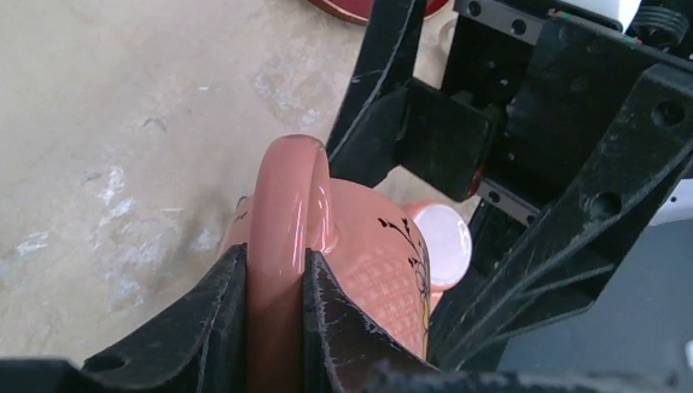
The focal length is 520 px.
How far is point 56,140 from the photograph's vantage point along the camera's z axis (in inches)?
15.38

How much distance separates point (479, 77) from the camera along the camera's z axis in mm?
228

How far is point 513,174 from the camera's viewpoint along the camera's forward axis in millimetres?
237

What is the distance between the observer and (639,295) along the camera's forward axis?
75.6 centimetres

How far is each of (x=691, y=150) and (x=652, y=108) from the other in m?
0.017

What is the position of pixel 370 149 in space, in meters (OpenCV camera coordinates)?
(0.010, -0.021, 0.230)

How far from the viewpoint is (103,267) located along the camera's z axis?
1.315ft

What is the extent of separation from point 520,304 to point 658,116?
0.080m

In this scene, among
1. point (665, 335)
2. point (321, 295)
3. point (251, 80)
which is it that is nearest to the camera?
point (321, 295)

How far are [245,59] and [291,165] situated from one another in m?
0.382

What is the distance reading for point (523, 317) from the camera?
0.207 metres

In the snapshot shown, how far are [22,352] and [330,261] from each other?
0.328m

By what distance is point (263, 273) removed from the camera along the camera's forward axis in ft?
0.392

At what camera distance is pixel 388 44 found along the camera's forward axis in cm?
21.0

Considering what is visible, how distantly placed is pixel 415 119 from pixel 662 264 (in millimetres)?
710

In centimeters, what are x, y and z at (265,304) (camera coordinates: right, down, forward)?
(-1.9, 2.4, 11.7)

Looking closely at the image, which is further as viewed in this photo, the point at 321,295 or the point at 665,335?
the point at 665,335

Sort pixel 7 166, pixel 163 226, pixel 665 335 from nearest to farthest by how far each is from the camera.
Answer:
pixel 7 166 < pixel 163 226 < pixel 665 335

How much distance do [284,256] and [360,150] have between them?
110 mm

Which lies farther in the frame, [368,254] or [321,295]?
[368,254]

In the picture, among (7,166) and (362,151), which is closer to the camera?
(362,151)

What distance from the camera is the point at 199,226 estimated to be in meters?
0.446

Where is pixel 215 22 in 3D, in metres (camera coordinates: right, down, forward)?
(-0.124, -0.163, 0.472)
